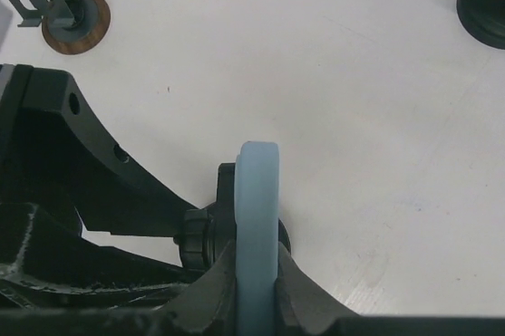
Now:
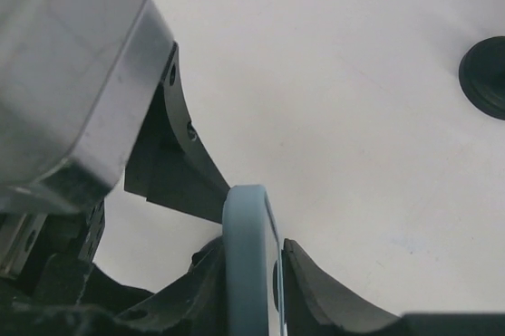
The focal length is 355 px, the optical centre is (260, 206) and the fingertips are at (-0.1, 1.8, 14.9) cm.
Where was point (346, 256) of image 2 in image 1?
[352, 223]
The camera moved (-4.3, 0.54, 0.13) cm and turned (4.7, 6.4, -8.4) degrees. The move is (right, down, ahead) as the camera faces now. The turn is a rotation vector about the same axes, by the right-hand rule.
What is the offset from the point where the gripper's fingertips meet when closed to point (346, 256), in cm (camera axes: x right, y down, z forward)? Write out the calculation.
Same point in image 1: (352, 223)
Lens distortion: small
With the camera's turn undone = (352, 223) rotated by (-4.7, -6.4, 8.4) degrees = (306, 262)
Disparity in x = 306 - 346 = -40 px
Pixels from centre = 306 - 260 = 46 px
Depth = (focal length * move right - pixels from centre * move ahead) / disparity = (355 * (-4.3) - 46 * 0.13) / (-40) = (-1526.5 - 5.98) / (-40) = -1532.48 / (-40) = 38.3 cm
Right of the camera = (x - centre x) * depth / focal length = (346 - 260) * 38.3 / 355 = 9.3 cm
Down from the camera = (y - centre y) * depth / focal length = (256 - 206) * 38.3 / 355 = 5.4 cm
Offset = (right, down, depth) - fingertips = (9.3, 5.4, 38.3) - (-0.1, 1.8, 14.9) = (9.4, 3.6, 23.4) cm
Between the fingers? no
